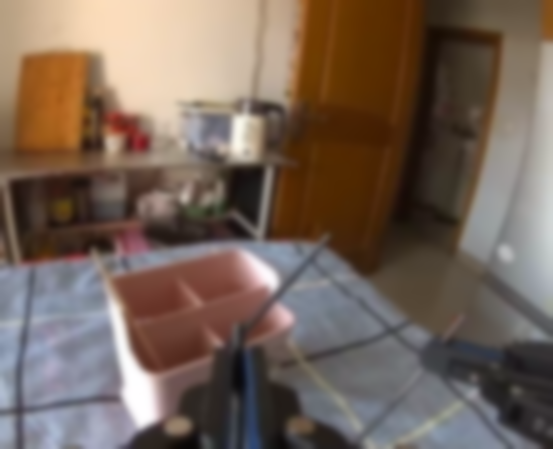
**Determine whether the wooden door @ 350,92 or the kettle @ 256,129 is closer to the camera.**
the kettle

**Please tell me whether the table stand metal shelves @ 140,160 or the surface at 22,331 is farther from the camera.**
the table stand metal shelves @ 140,160

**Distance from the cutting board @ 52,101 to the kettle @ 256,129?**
0.87 metres

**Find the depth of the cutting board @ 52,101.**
1.18 metres

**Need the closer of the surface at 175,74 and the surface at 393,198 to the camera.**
the surface at 175,74

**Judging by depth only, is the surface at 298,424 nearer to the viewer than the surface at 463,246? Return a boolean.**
true

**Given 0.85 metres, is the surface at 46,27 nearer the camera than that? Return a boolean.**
false

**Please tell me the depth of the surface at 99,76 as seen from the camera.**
1.30 metres

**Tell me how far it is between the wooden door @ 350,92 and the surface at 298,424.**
1.68 metres

